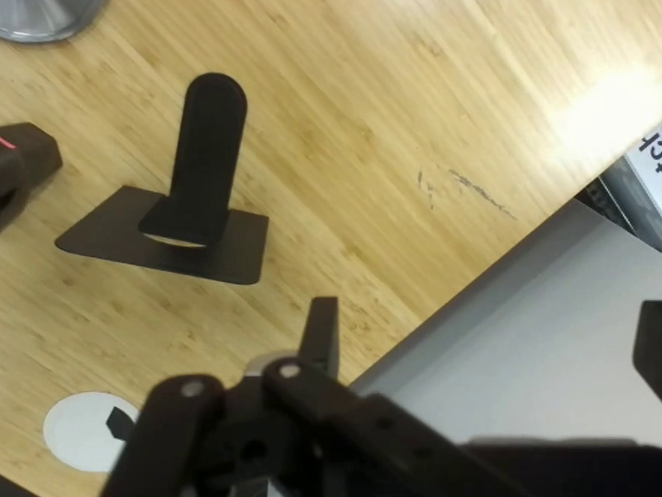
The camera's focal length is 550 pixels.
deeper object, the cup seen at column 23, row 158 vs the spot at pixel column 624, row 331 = spot at pixel column 624, row 331
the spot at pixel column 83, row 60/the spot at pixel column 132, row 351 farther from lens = spot at pixel column 132, row 351
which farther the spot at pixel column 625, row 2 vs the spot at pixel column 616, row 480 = spot at pixel column 625, row 2
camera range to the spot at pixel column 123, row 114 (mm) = 451
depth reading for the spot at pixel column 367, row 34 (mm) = 436
